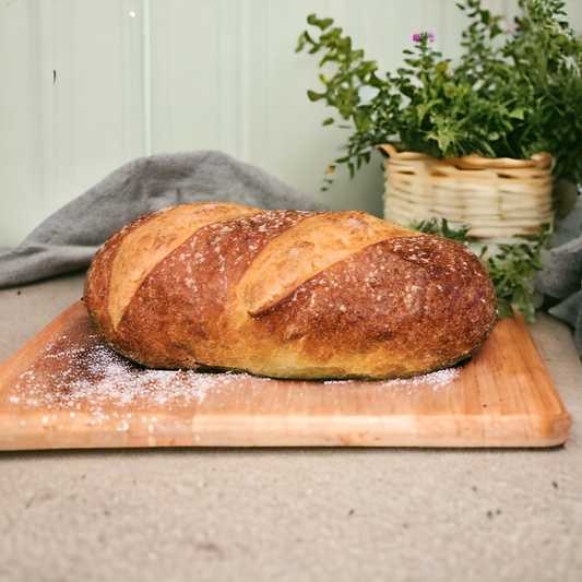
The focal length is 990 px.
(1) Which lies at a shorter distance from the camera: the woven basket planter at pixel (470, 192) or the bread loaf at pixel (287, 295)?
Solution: the bread loaf
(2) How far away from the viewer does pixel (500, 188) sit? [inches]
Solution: roughly 32.4in
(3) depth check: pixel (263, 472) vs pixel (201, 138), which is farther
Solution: pixel (201, 138)
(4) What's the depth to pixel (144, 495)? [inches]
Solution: roughly 22.6in
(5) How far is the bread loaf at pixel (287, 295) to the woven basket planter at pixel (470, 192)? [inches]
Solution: roughly 9.2in
